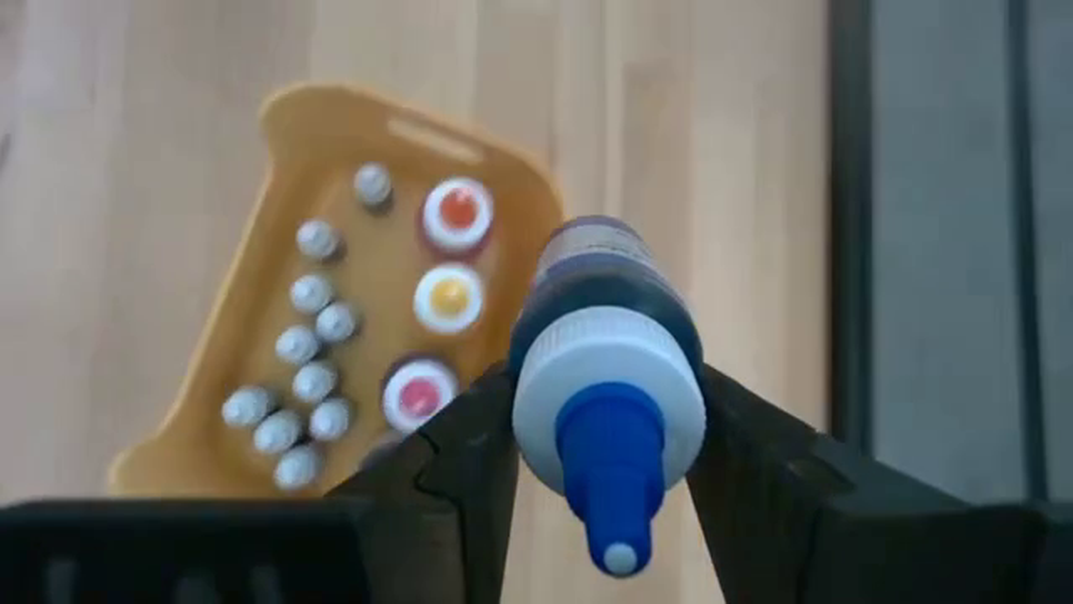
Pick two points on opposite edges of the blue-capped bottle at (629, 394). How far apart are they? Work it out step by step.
Real span ~ 2.7 cm
Edges: (515, 401), (699, 391)
Span in pixels = sqrt((699 - 515)**2 + (401 - 391)**2) = 184 px
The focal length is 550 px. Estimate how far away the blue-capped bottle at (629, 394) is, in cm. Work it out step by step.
Depth = focal length * real span / span in pixels = 550 * 2.7 / 184 = 8.1 cm
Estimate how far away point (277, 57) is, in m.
0.307
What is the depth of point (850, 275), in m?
0.356
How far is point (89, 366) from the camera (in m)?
0.280
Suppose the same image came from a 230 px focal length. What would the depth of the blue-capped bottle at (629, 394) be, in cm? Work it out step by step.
Depth = focal length * real span / span in pixels = 230 * 2.7 / 184 = 3.4 cm
